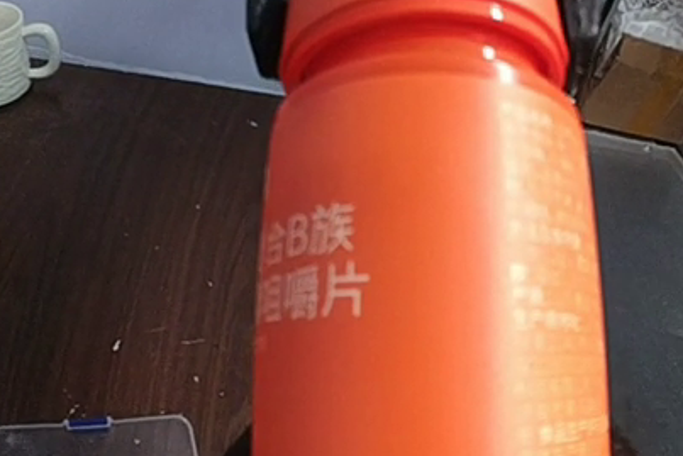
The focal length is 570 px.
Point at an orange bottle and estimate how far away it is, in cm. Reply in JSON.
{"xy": [433, 373], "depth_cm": 5.7}
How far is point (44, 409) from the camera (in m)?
0.293
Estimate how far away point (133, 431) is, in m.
0.309
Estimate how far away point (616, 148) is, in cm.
81.4
